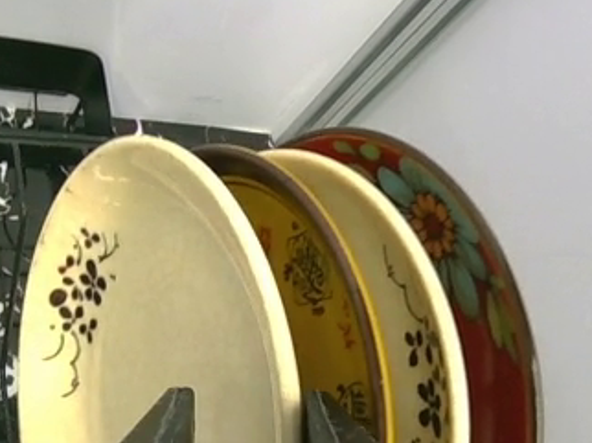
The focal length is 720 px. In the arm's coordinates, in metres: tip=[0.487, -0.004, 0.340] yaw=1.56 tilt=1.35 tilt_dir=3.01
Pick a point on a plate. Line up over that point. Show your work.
Plate: pixel (151, 295)
Spot straight below the gripper: (247, 404)
Offset right in the image ~ -0.006 m
Offset up in the image ~ 0.049 m
Image right, in the arm's axes = (cos(yaw), sin(yaw)) = (cos(1.56), sin(1.56)) = (0.011, 1.000)
Image up, in the arm's axes = (-sin(yaw), cos(yaw)) = (-1.000, 0.011)
Move = offset right * image right + offset up * image up = -0.006 * (0.011, 1.000) + 0.049 * (-1.000, 0.011) = (-0.049, -0.005) m
Target = tip + move = (0.487, -0.004) + (-0.049, -0.005) = (0.438, -0.009) m
Distance to move = sqrt((-0.049)**2 + (-0.005)**2) = 0.049 m
Lined up before moving (within 0.02 m)? 0.049 >= 0.02, so no
